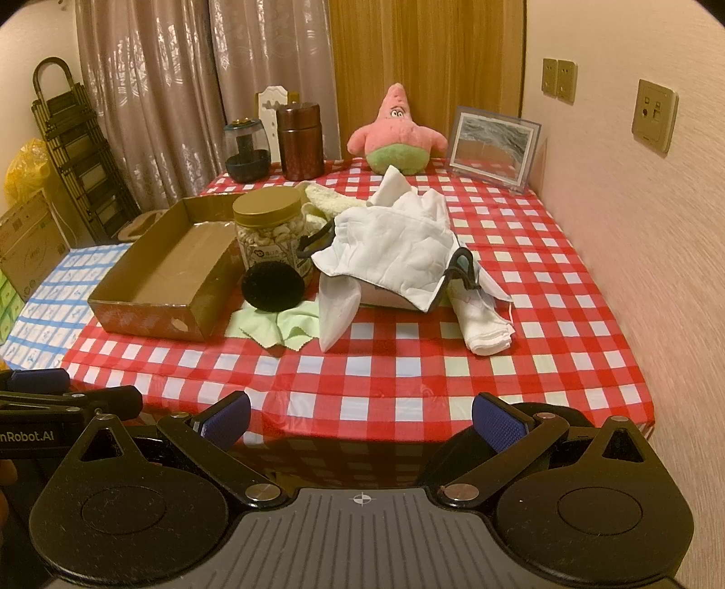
What's the depth of the light green cloth located at column 277, row 329 in this frame?
Options: 25.7 centimeters | 41.0 centimeters

41.0 centimeters

Please identify which of the thin white tissue located at column 335, row 313 and the empty cardboard box located at column 159, row 277 is nearest the camera.
Options: the empty cardboard box | the thin white tissue

the thin white tissue

the depth at the pink star plush located at column 397, row 134?
Options: 69.9 centimeters | 37.9 centimeters

69.9 centimeters

Is the surface at column 170, row 130 farther from the camera than the surface at column 253, row 359?
Options: Yes | No

Yes

what depth is the rolled white cloth located at column 485, row 326 at
Options: 20.9 centimeters | 37.2 centimeters

37.2 centimeters

Is it the surface at column 96, row 168 or the black fuzzy ball located at column 272, row 288 that's closer to the camera?
Options: the black fuzzy ball located at column 272, row 288 | the surface at column 96, row 168

the black fuzzy ball located at column 272, row 288

